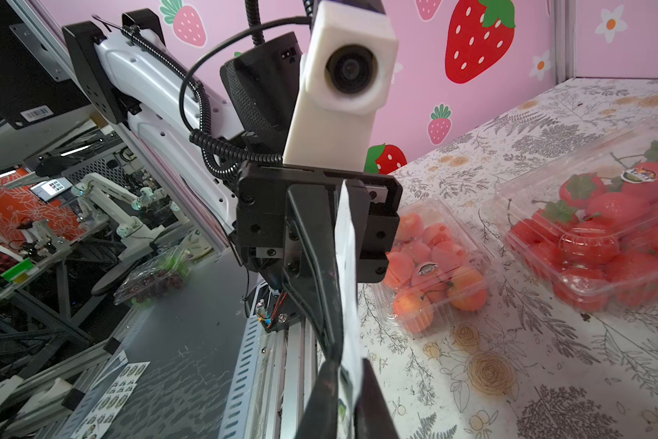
Suppose the left side of the image were blacked out. Would the part of the large peach box located at <430, 270> be hidden? Answer: no
Between saying the large peach box located at <430, 270> is on the photo's right and saying it is on the photo's left, which is the mistake, the first or the second? Answer: the second
